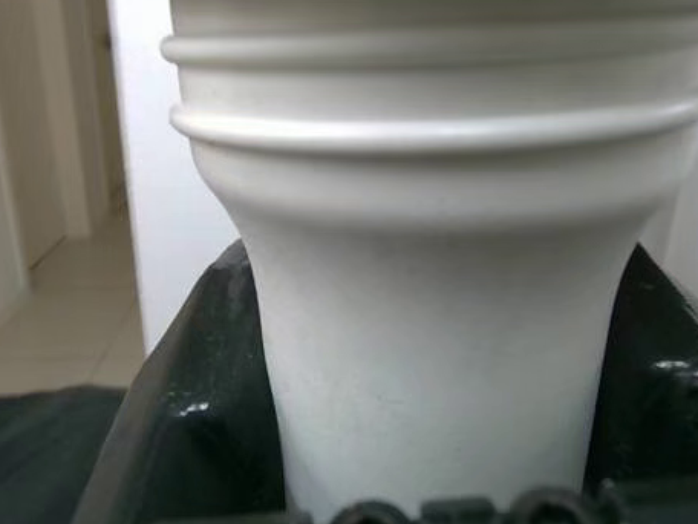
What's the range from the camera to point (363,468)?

about 6.2 centimeters

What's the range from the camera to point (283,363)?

about 6.2 centimeters

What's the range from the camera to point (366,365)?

about 5.7 centimeters

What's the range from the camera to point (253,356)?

about 6.2 centimeters

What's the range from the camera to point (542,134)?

about 6.0 centimeters

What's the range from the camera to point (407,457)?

about 6.1 centimeters

